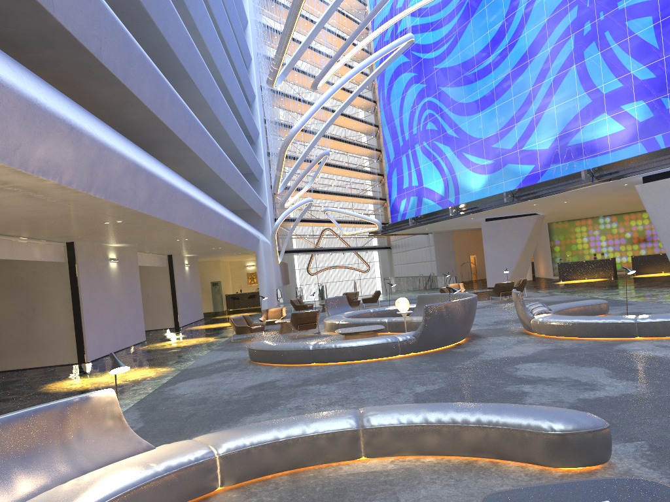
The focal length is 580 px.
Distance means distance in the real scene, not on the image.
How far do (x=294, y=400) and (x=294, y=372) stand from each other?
2.54m

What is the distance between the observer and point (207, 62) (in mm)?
25947

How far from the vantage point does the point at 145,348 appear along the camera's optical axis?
18.7 meters

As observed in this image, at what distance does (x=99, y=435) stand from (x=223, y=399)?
4.27 metres

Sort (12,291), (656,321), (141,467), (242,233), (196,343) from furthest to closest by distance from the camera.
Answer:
(242,233), (196,343), (12,291), (656,321), (141,467)

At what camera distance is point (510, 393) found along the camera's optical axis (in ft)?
25.2

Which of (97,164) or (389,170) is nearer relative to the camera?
(97,164)

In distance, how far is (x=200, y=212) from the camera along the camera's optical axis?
55.1 feet

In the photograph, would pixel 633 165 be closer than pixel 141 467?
No

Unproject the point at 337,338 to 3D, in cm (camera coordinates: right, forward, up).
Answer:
(8, 1594, -187)

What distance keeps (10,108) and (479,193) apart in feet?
90.2

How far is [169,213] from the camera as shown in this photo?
1380cm

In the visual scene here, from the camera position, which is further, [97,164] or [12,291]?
[12,291]

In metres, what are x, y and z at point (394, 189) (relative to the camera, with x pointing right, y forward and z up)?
(4.27, 41.38, 5.78)

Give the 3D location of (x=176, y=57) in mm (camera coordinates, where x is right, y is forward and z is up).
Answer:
(-5070, 18531, 6833)

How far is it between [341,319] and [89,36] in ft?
33.3

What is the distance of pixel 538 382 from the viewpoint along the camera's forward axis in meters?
8.17

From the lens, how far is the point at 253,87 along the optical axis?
3979cm

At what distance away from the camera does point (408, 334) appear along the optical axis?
467 inches

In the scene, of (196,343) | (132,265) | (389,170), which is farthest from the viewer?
(389,170)

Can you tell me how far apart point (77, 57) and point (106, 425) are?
9427mm

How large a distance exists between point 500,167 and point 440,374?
2213cm

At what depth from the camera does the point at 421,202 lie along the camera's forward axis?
124 ft
